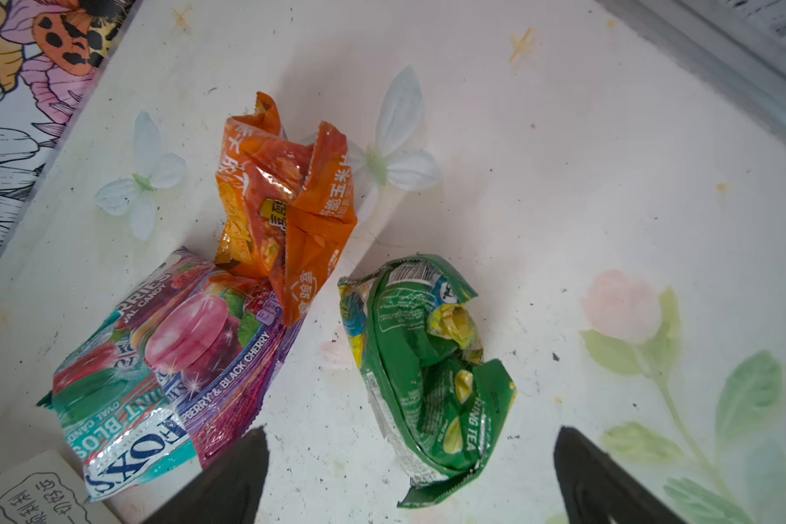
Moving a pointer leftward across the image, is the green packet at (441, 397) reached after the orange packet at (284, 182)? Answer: No.
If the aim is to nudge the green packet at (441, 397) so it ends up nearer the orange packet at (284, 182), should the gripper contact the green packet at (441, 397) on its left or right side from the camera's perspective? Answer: Right.
